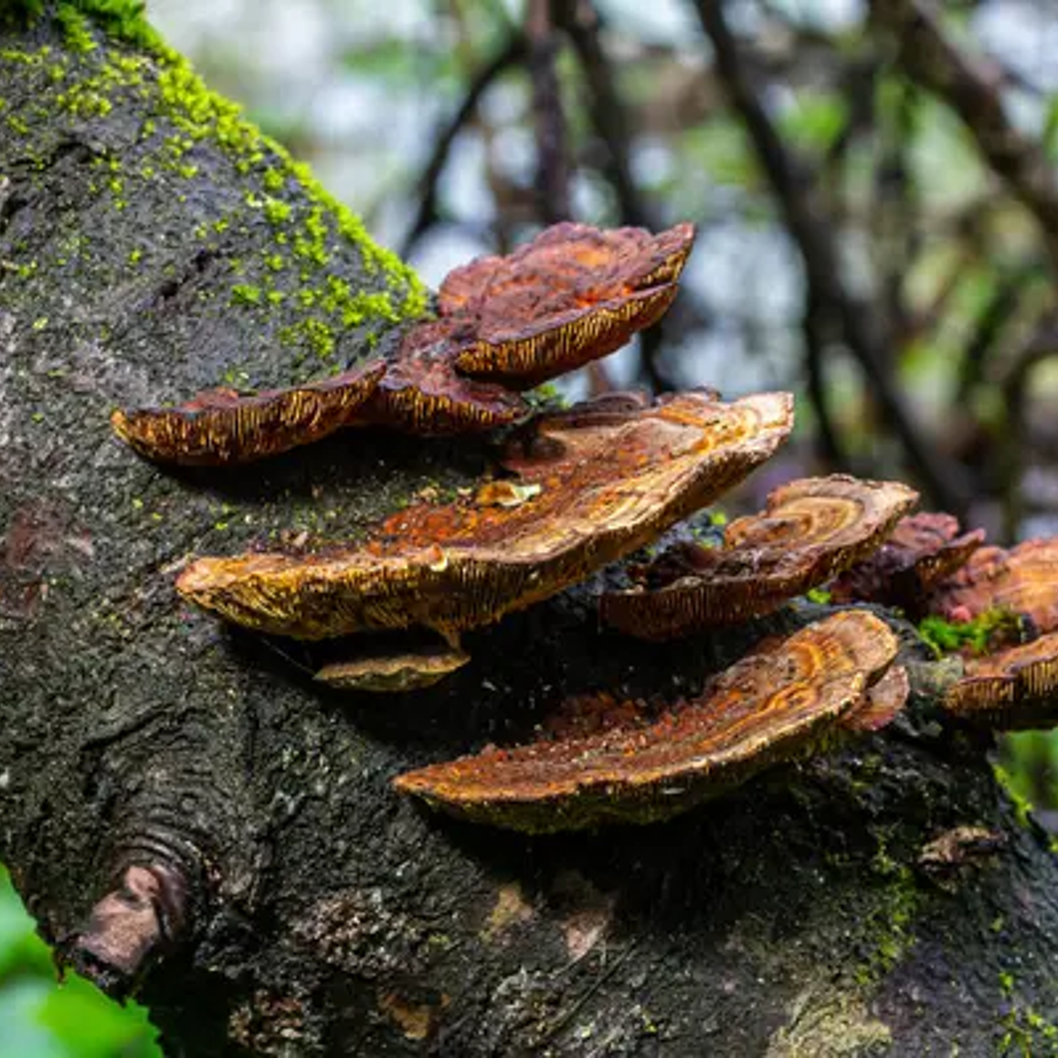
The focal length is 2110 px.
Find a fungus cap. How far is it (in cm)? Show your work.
Pixel: (506, 538)
Opposite edges: (226, 617), (792, 416)
Size in the image = sqrt((792 - 226)**2 + (617 - 416)**2) = 601 px
Actual size ~ 8.4 cm
Distance = focal length * actual size / size in the image = 2110 * 8.4 / 601 = 29.5 cm
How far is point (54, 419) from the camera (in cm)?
31.6
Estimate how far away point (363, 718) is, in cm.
31.0
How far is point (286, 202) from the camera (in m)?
0.34
